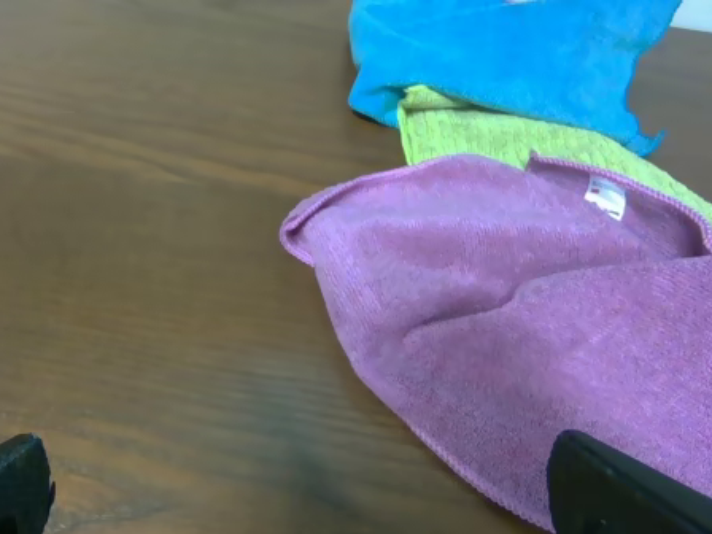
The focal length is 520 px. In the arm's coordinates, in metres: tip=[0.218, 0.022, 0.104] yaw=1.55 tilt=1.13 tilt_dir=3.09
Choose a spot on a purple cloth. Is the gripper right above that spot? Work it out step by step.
Purple cloth: at (541, 318)
Going straight down, the gripper lands: below the image
Gap right in the image: about 0.118 m
Gap up in the image: about 0.103 m
Image right, in the arm's axes = (cos(yaw), sin(yaw)) = (cos(1.55), sin(1.55)) = (0.021, 1.000)
Image up, in the arm's axes = (-sin(yaw), cos(yaw)) = (-1.000, 0.021)
Move = gap right * image right + gap up * image up = 0.118 * (0.021, 1.000) + 0.103 * (-1.000, 0.021) = (-0.101, 0.120) m
Goal = tip + move = (0.218, 0.022) + (-0.101, 0.120) = (0.117, 0.142) m
Distance to move = sqrt((-0.101)^2 + 0.120^2) = 0.157 m
Lined up (within 0.02 m)? 0.157 >= 0.02, so no
